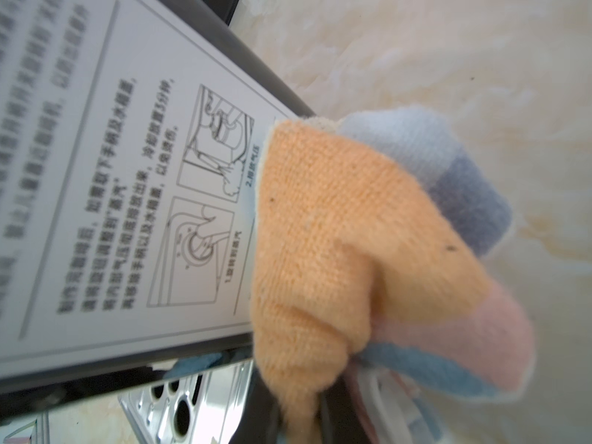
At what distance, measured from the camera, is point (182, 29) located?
65 millimetres

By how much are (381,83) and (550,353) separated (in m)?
0.14

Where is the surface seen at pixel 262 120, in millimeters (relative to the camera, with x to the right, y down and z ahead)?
(-12, -33, 85)

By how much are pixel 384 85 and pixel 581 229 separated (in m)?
0.11

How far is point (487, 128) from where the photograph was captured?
0.11 metres

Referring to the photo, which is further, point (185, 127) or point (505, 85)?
point (505, 85)

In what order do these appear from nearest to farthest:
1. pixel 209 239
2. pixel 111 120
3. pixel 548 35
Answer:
1. pixel 111 120
2. pixel 209 239
3. pixel 548 35

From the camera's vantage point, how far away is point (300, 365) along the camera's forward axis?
64 millimetres

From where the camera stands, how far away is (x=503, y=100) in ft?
0.35

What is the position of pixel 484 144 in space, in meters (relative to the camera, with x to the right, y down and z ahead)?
(0.084, -0.032, 0.109)

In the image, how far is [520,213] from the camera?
0.10 m

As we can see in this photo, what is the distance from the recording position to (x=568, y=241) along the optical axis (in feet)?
0.29

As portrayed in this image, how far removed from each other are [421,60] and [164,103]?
13.7cm

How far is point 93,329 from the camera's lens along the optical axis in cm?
6.3

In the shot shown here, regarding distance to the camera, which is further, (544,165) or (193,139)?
(544,165)

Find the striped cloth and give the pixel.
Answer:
[352,239]

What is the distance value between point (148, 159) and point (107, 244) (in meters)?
0.02

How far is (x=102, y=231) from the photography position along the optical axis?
0.195 feet
